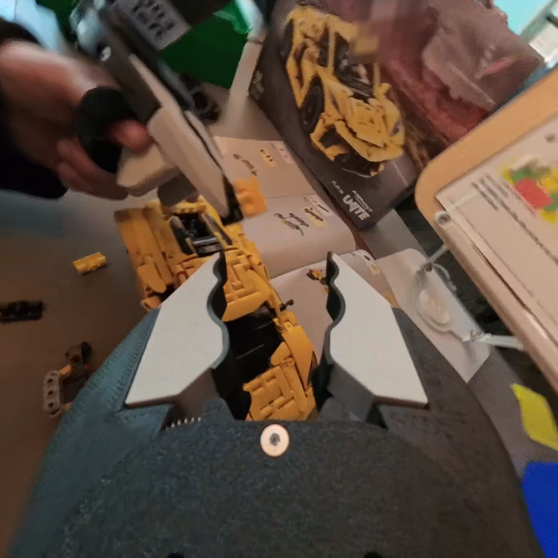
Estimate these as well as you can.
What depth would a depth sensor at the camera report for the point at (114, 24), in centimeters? Approx. 13.6 cm
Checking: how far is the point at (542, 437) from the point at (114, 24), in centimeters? Approx. 67.7 cm
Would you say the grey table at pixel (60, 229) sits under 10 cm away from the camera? No
